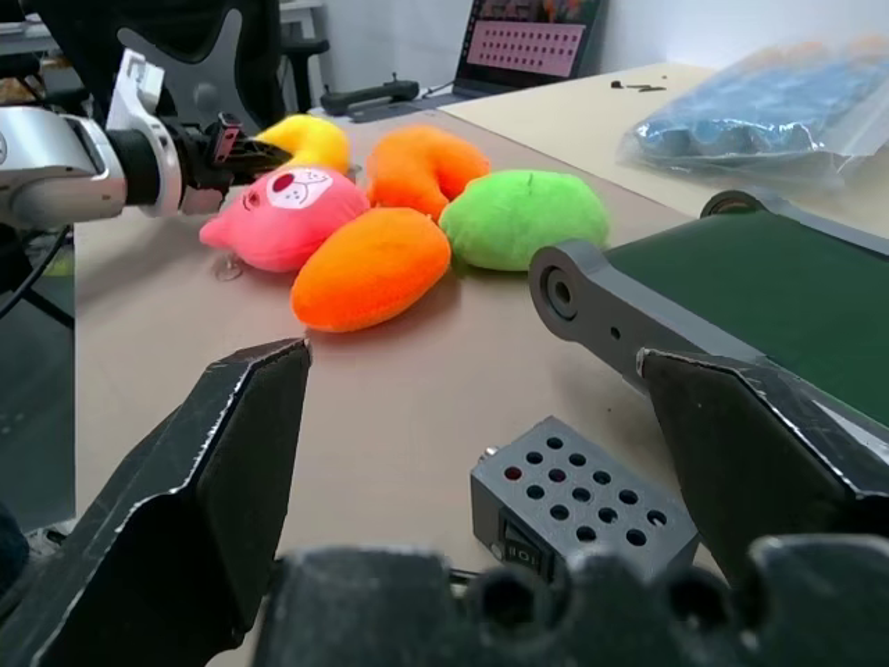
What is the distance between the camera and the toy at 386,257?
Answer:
Roughly 29.5 centimeters.
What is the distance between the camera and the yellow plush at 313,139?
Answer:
Roughly 45.9 centimeters.
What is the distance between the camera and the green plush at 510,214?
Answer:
Roughly 32.8 centimeters.
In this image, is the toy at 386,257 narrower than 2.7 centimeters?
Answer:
Nope.
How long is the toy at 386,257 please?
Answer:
Roughly 9.0 centimeters.
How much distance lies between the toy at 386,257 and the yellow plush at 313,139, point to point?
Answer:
Roughly 21.8 centimeters.
